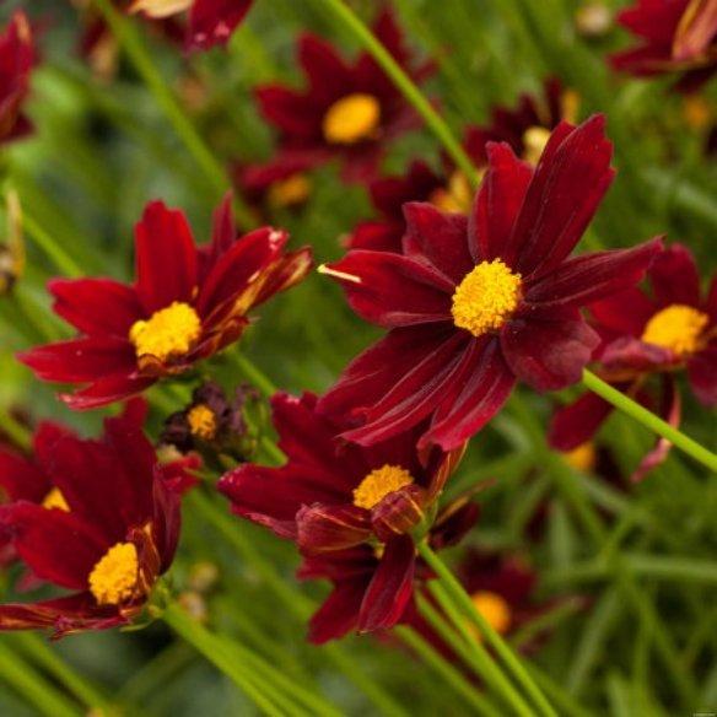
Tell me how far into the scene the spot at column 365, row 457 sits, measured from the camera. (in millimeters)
277 mm.
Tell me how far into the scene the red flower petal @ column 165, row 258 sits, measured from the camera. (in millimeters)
302 mm.
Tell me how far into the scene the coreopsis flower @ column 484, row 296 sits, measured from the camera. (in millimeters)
261 mm.
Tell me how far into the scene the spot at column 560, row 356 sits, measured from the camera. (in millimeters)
245 mm.
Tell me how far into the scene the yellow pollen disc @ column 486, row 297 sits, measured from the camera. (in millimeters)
261 mm.
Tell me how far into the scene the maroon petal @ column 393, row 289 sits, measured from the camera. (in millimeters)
263 mm.
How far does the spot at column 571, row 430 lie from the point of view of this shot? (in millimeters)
300 mm.
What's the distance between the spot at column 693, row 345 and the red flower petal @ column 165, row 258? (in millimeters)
73 mm.
